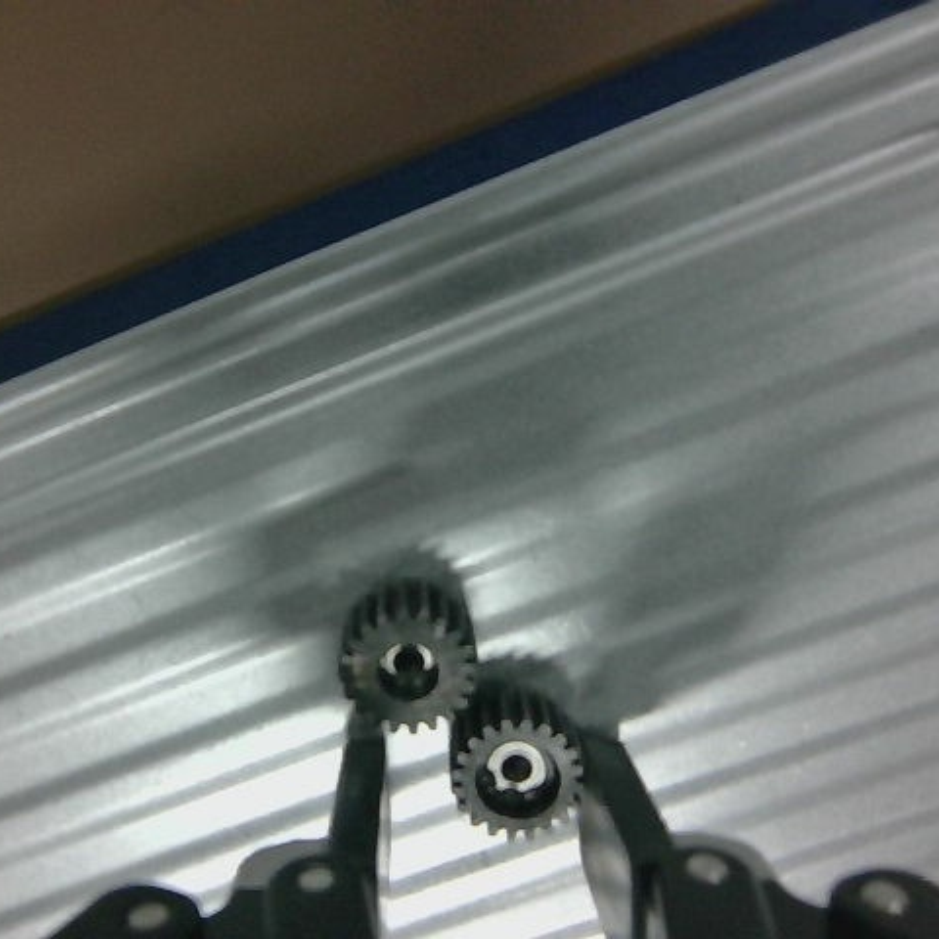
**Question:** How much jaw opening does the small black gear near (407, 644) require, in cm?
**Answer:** 2.0 cm

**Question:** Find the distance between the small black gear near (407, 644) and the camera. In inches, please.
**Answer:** 5.5 in

